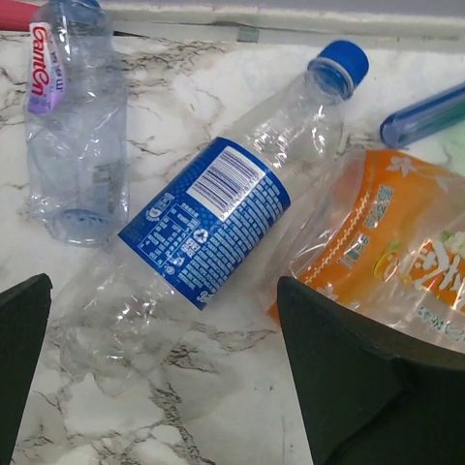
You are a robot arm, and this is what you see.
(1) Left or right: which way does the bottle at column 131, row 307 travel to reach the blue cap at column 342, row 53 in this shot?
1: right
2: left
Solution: 1: right
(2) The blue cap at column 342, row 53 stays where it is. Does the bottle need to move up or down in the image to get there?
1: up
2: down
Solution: 1: up
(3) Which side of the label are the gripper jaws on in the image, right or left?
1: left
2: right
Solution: 1: left
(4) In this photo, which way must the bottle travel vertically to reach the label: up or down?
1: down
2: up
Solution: 2: up
